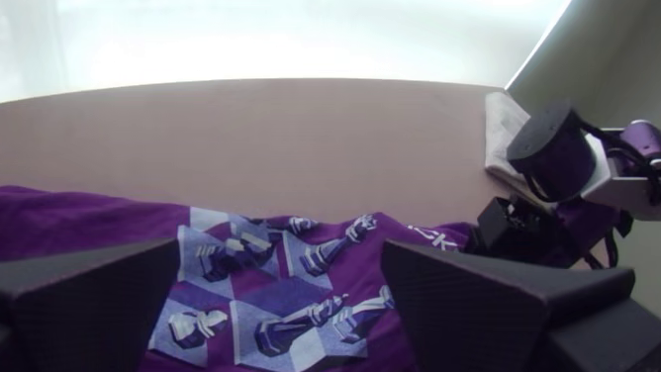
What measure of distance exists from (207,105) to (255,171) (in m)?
0.11

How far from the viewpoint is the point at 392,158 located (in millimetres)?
467

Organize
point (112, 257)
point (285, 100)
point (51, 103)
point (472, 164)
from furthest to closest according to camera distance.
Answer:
point (472, 164) > point (285, 100) > point (51, 103) > point (112, 257)

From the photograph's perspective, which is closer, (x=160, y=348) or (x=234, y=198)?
(x=160, y=348)

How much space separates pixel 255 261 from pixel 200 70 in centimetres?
38.5

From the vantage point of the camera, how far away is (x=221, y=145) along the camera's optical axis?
1.221 ft

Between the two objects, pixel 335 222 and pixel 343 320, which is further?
pixel 335 222

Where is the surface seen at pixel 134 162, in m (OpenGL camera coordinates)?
(-0.206, 0.023, -0.317)

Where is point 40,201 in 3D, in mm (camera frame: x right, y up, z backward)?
(-262, -20, -228)

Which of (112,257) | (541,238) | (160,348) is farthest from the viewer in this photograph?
(541,238)

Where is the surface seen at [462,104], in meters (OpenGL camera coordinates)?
(0.271, 0.158, -0.642)

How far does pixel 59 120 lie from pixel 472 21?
0.82m

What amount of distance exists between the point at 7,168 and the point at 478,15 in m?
0.91

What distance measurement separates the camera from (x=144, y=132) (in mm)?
343

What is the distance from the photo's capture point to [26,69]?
13.86 inches

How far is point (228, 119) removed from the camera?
0.40 meters

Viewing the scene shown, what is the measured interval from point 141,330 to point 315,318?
210 millimetres

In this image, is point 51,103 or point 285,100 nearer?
point 51,103

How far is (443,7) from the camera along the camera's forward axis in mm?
624

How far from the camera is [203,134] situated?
373 mm

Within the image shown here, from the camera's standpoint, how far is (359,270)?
1.052 ft

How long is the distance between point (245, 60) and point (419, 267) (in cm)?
54.9

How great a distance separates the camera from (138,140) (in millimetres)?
334
